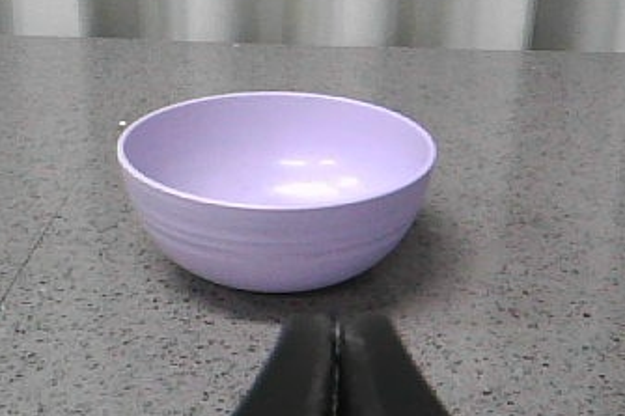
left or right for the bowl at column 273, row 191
Left, judging by the image.
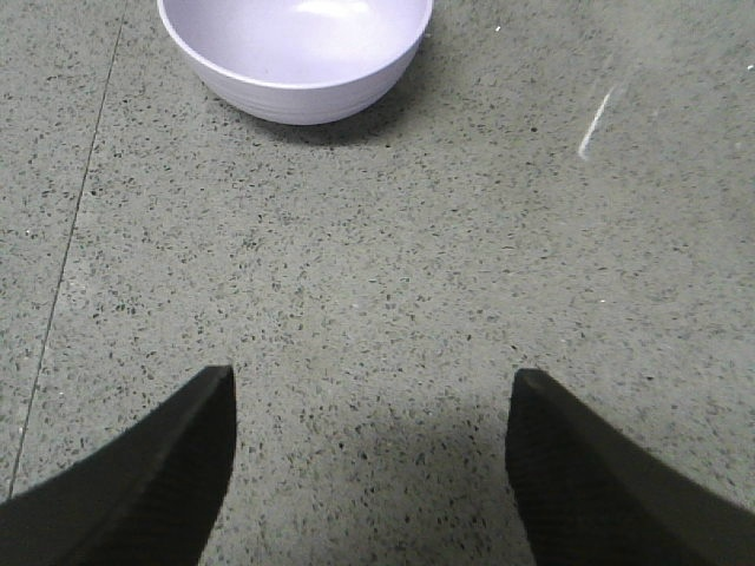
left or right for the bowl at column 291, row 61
Left, judging by the image.
